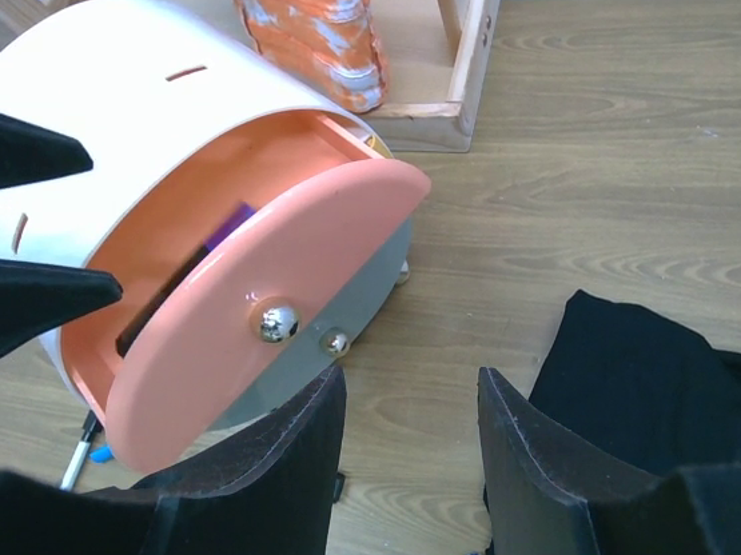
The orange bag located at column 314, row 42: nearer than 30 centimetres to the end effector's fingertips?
no
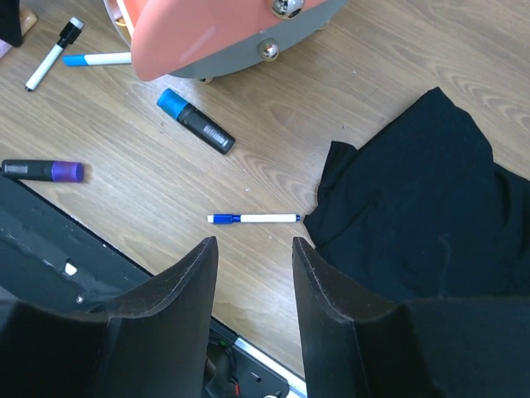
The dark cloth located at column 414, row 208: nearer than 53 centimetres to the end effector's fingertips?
yes
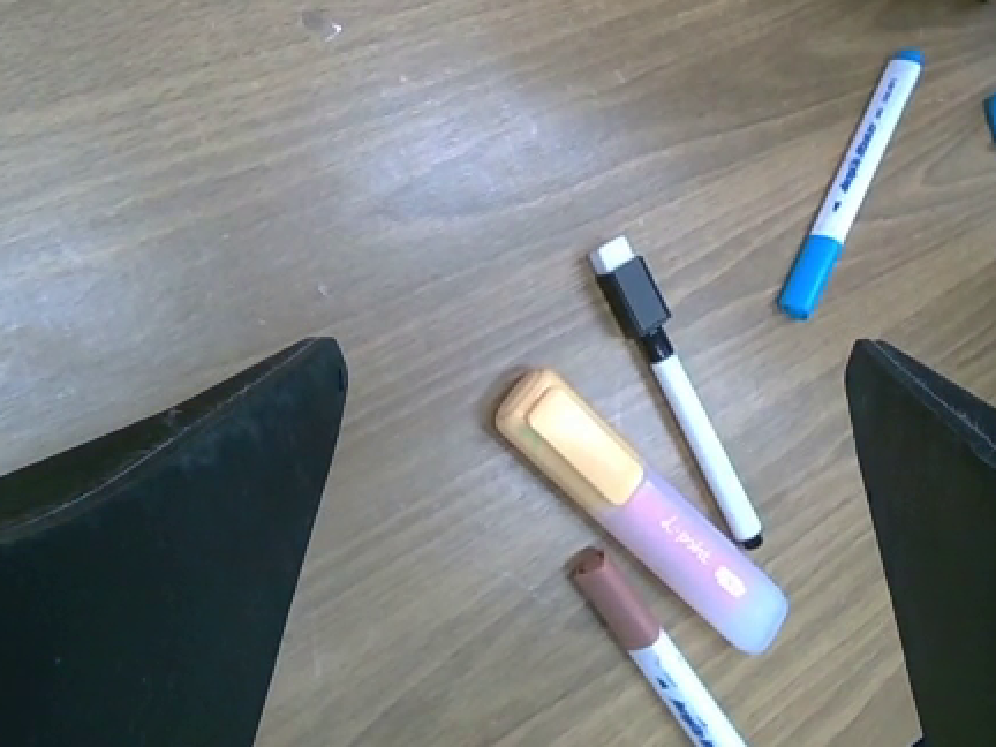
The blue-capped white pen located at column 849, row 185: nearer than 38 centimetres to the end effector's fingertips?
yes
